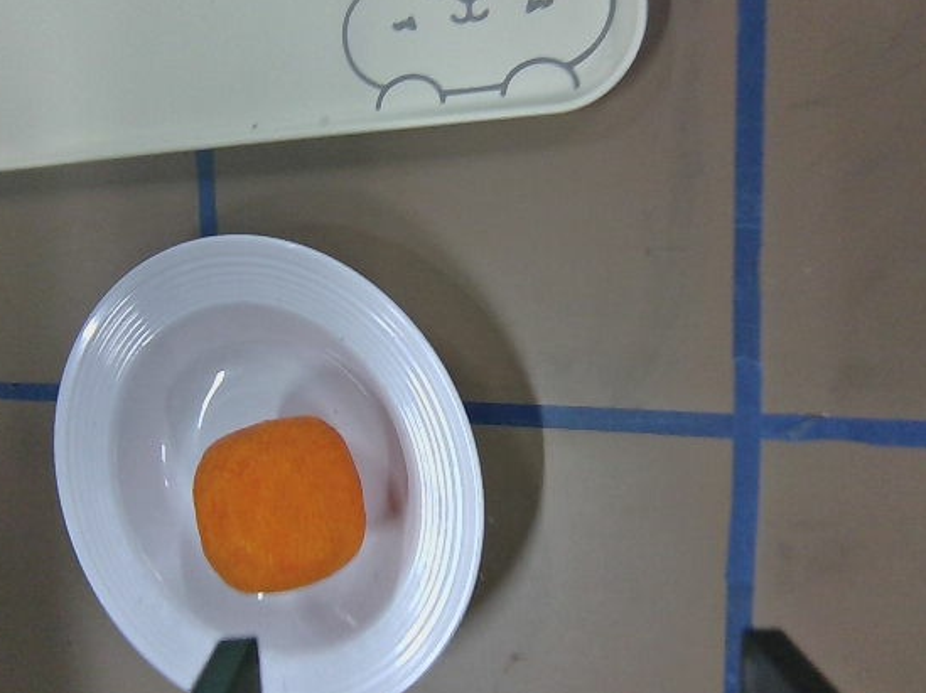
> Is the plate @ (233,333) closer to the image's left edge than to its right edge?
yes
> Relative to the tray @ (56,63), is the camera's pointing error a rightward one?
yes
